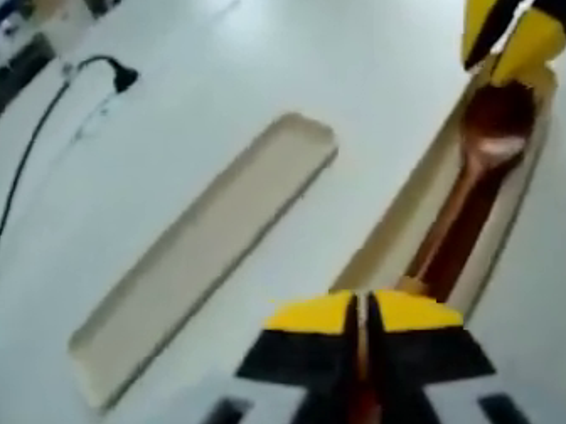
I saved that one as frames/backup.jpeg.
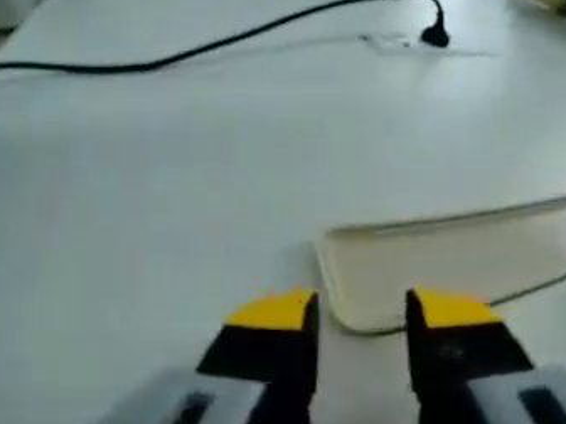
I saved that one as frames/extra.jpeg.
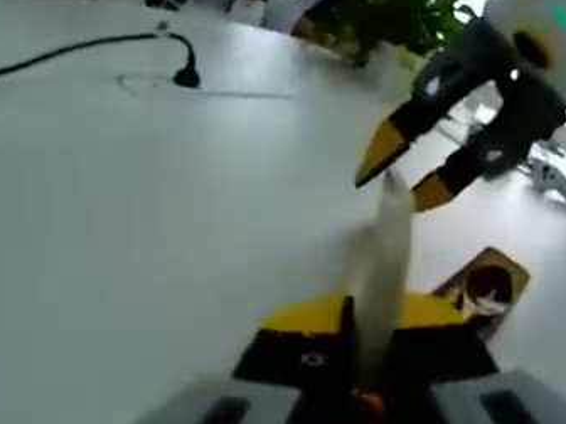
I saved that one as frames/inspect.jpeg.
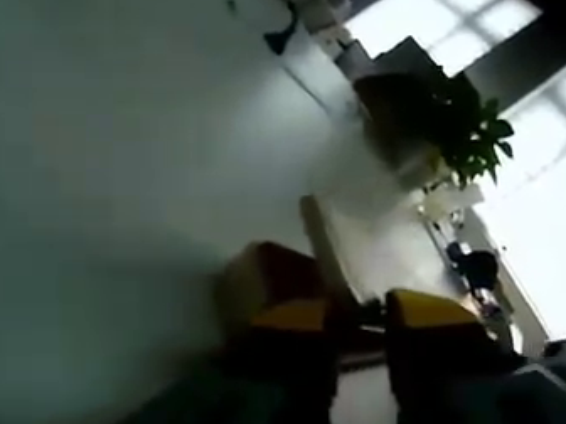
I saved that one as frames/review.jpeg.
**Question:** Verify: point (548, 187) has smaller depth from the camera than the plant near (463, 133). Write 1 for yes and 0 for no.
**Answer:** 0

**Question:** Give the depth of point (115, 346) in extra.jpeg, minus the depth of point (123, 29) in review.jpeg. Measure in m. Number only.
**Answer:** -0.038

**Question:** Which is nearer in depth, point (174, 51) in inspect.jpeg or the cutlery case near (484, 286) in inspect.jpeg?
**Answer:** cutlery case near (484, 286) in inspect.jpeg

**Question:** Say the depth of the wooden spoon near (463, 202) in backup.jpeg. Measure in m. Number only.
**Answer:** 0.153

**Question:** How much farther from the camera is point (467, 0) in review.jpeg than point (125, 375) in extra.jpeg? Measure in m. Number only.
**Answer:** 2.739

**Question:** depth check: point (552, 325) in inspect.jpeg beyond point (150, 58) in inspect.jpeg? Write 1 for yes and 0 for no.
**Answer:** 0

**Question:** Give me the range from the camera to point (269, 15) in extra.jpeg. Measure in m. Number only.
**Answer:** 0.362

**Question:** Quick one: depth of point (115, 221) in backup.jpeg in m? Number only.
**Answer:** 0.255

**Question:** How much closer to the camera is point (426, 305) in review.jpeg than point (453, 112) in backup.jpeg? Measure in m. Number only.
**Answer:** 0.070

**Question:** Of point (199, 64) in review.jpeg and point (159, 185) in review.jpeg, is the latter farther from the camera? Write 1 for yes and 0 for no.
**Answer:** 0

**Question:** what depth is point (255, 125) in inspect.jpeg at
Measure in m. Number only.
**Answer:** 0.392

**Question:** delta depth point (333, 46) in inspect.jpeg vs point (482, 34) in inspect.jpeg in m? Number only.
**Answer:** 0.887

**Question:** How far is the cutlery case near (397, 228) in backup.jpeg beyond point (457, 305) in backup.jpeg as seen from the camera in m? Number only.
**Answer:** 0.026

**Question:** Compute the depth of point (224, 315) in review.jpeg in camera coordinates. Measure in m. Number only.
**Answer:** 0.135

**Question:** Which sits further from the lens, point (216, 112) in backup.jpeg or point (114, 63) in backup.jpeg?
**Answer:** point (114, 63) in backup.jpeg

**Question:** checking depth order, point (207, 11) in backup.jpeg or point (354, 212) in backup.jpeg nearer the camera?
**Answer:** point (354, 212) in backup.jpeg

